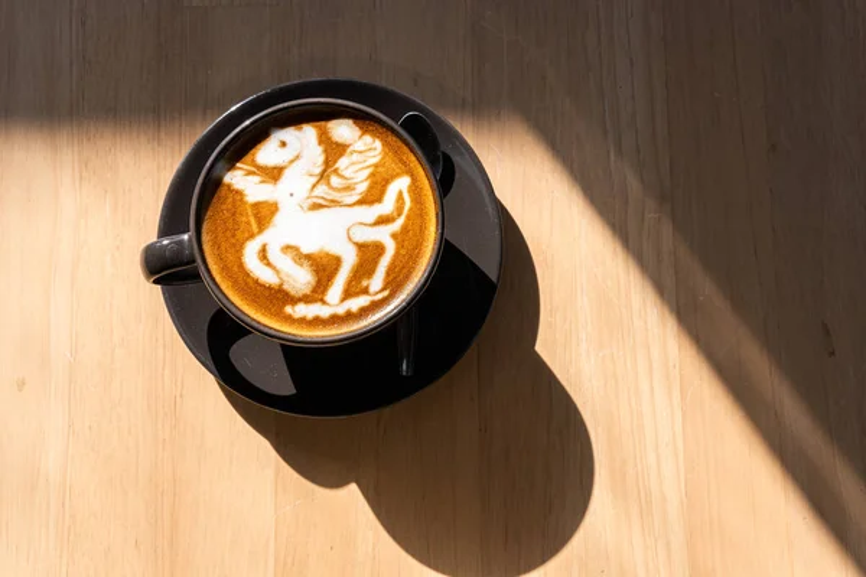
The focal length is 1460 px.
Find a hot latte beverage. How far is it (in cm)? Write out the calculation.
Position in the image: (322, 227)
Edge pixels: (210, 270), (429, 181)
Span in the image = sqrt((429 - 210)^2 + (270 - 181)^2) = 236 px
Actual span: about 9.7 cm
Distance = focal length * actual span / span in the image = 1460 * 9.7 / 236 = 60.0 cm
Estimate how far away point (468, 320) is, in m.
0.635
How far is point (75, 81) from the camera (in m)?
0.676
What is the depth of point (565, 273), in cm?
66.7
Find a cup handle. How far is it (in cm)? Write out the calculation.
Position in the image: (171, 261)
Edge pixels: (142, 260), (195, 263)
Span in the image = sqrt((195 - 142)^2 + (263 - 260)^2) = 53 px
Actual span: about 2.2 cm
Distance = focal length * actual span / span in the image = 1460 * 2.2 / 53 = 60.6 cm
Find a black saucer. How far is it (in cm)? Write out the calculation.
Position in the image: (370, 354)
Edge pixels: (205, 365), (497, 204)
Span in the image = sqrt((497 - 205)^2 + (365 - 204)^2) = 333 px
Actual span: about 14.4 cm
Distance = focal length * actual span / span in the image = 1460 * 14.4 / 333 = 63.1 cm
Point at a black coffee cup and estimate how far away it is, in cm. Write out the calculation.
Position in the image: (231, 147)
Edge pixels: (142, 254), (439, 179)
Span in the image = sqrt((439 - 142)^2 + (254 - 179)^2) = 306 px
Actual span: about 12.5 cm
Distance = focal length * actual span / span in the image = 1460 * 12.5 / 306 = 59.6 cm
